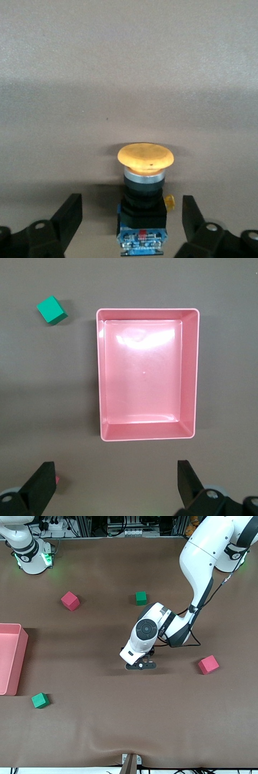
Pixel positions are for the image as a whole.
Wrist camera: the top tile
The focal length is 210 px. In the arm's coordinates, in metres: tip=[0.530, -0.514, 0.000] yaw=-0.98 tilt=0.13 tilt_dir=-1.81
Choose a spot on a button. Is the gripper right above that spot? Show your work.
Button: pixel (143, 199)
Going straight down, the gripper lands at: (132, 210)
Offset right in the image ≈ 0.008 m
Offset up in the image ≈ 0.019 m
Image right, in the arm's axes = (cos(yaw), sin(yaw)) = (cos(-0.98), sin(-0.98)) = (0.557, -0.830)
Image up, in the arm's axes = (-sin(yaw), cos(yaw)) = (0.830, 0.557)
Move = offset right × image right + offset up × image up = 0.008 × (0.557, -0.830) + 0.019 × (0.830, 0.557) = (0.020, 0.004) m
Target = tip + move = (0.530, -0.514) + (0.020, 0.004) = (0.550, -0.510) m
Length of the move = √(0.020² + 0.004²) = 0.02040 m
Lined up (within 0.02 m)? 0.02040 ≥ 0.02, so no
